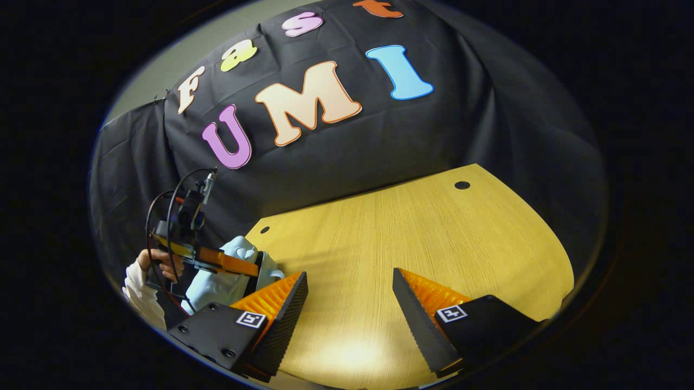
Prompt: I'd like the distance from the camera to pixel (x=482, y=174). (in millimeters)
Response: 507 mm

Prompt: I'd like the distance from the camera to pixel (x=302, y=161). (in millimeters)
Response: 662 mm

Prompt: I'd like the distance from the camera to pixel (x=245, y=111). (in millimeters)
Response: 566 mm

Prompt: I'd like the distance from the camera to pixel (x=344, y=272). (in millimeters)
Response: 393 mm

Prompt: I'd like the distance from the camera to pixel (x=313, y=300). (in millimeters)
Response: 335 mm

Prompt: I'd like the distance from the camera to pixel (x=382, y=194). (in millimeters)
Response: 656 mm

